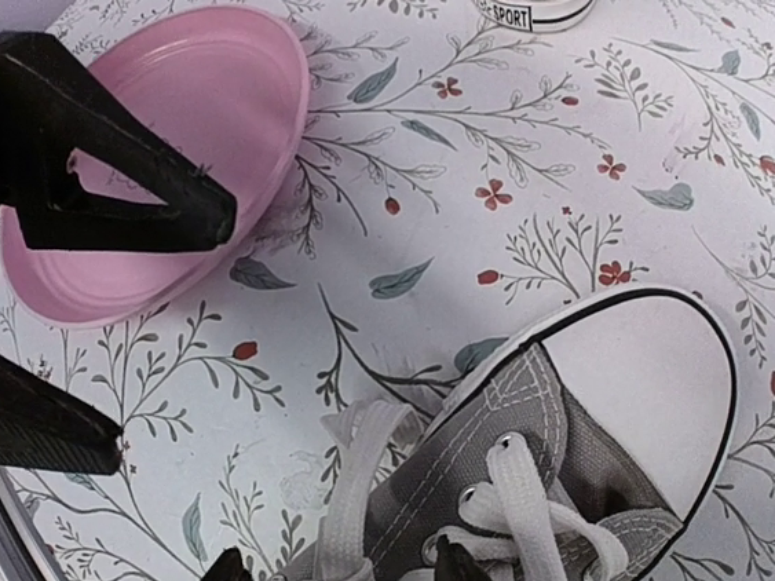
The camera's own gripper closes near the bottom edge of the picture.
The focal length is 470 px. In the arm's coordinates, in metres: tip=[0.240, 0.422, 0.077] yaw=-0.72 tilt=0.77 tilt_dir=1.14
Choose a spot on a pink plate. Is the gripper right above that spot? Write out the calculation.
Pink plate: at (196, 138)
Going straight down, the gripper lands at: (342, 567)
Error right in the image ≈ -0.091 m
Error up in the image ≈ 0.182 m
Image right, in the arm's axes = (cos(yaw), sin(yaw)) = (cos(-0.72), sin(-0.72)) = (0.752, -0.659)
Image up, in the arm's axes = (-sin(yaw), cos(yaw)) = (0.659, 0.752)
Move = error right × image right + error up × image up = -0.091 × (0.752, -0.659) + 0.182 × (0.659, 0.752) = (0.052, 0.197) m
Goal = tip + move = (0.240, 0.422) + (0.052, 0.197) = (0.292, 0.619) m
Length of the move = √(0.052² + 0.197²) = 0.204 m
Lined up (within 0.02 m)? 0.204 ≥ 0.02, so no
